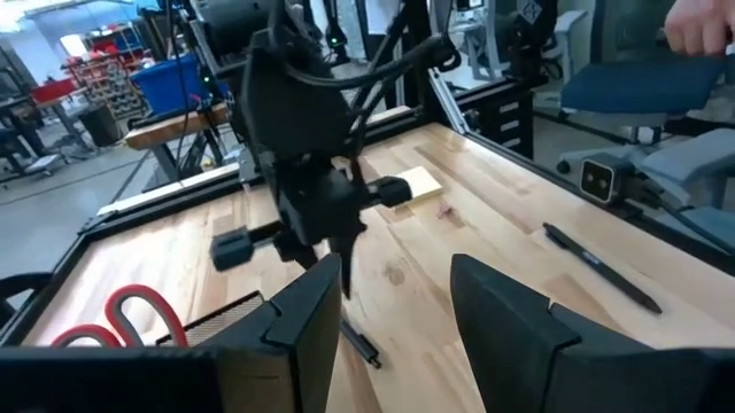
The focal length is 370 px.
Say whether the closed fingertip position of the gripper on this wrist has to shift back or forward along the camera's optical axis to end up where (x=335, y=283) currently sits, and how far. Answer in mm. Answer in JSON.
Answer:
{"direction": "back", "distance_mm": 23}

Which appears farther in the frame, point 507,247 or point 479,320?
point 507,247

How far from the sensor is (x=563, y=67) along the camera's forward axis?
1.79 m

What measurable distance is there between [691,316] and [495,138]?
0.60 metres

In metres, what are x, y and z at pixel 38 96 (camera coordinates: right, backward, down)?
(-3.803, -4.220, -1.292)

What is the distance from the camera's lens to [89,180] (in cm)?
392.0

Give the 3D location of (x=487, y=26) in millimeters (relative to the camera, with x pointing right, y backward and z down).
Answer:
(731, -2294, -1135)

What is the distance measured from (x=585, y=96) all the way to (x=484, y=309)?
1.82 meters

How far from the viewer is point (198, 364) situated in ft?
0.11

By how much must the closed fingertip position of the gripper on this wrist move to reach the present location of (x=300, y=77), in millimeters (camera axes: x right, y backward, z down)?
(-51, -109, -97)

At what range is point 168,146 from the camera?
66.86 inches

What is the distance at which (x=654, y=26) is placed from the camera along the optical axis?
5.343ft

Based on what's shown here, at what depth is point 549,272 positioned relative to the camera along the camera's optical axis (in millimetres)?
371

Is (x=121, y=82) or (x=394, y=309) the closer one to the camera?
(x=394, y=309)

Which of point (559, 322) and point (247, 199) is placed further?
point (247, 199)

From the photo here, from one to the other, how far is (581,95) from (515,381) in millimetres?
1835

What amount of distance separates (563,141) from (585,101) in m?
0.79

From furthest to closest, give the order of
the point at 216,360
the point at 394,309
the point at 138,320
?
the point at 138,320 > the point at 394,309 > the point at 216,360

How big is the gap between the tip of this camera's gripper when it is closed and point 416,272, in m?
0.32

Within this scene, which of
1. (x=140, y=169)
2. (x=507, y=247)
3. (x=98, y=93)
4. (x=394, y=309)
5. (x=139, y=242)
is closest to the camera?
(x=394, y=309)

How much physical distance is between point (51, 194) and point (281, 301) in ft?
16.45

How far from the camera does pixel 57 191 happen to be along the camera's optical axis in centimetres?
386.2

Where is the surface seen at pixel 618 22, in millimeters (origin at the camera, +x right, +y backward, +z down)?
(1143, -1690, -861)

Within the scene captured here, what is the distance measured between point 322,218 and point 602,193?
0.34m

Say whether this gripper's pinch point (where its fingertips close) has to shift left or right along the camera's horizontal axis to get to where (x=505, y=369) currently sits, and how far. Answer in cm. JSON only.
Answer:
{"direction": "right", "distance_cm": 1.7}

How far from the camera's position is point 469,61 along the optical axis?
2684mm

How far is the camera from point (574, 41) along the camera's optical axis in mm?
1775
